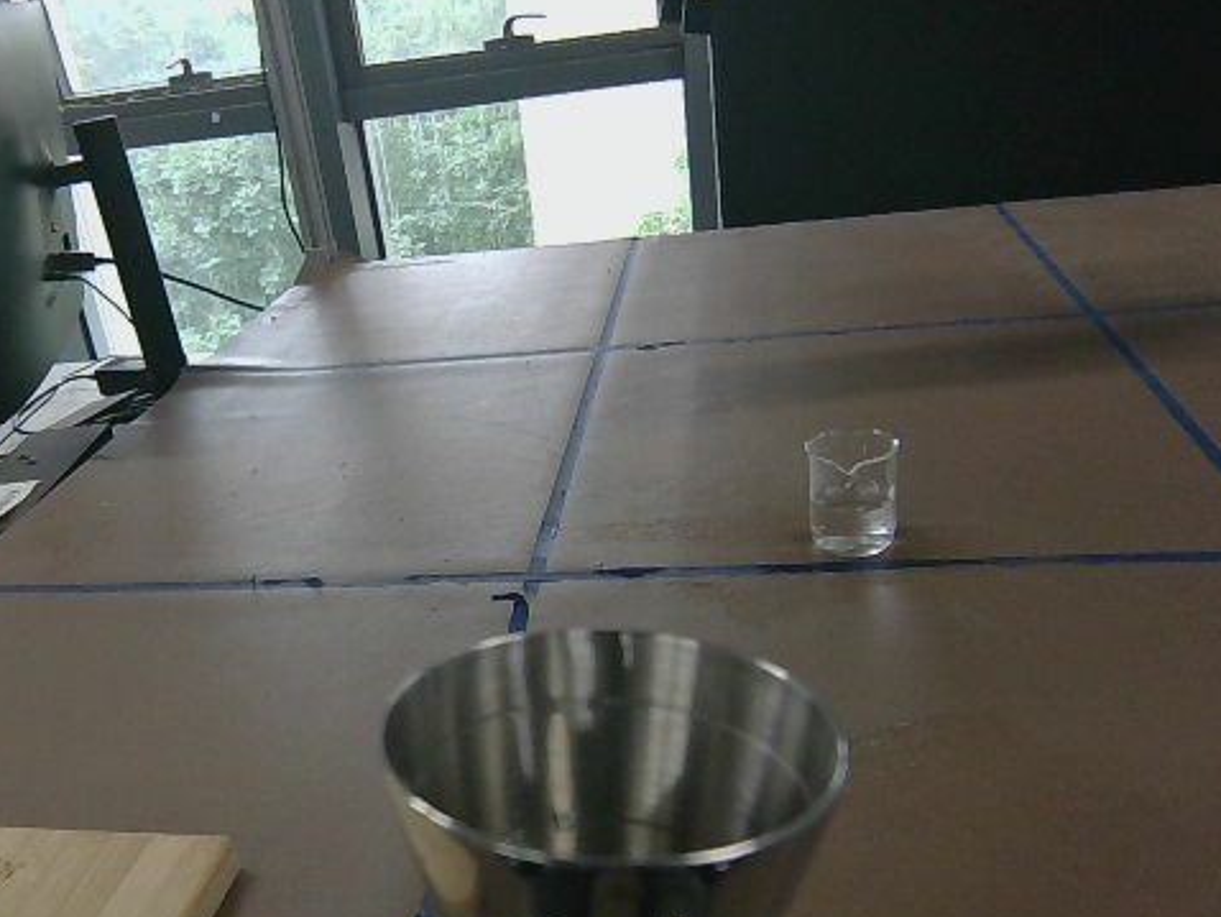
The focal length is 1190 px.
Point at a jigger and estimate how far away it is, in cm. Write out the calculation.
Pixel: (593, 897)
Opposite edges: (422, 872), (800, 872)
Apparent size = 800 - 422 = 378 px
True size ≈ 6.0 cm
Depth = focal length · true size / apparent size = 1190 · 6.0 / 378 = 18.9 cm
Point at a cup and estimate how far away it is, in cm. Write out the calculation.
Pixel: (849, 461)
Opposite edges: (811, 492), (895, 492)
Apparent size = 895 - 811 = 84 px
True size ≈ 4.5 cm
Depth = focal length · true size / apparent size = 1190 · 4.5 / 84 = 63.8 cm
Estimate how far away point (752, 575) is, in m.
0.657
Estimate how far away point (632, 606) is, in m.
0.646
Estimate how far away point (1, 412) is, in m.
0.951
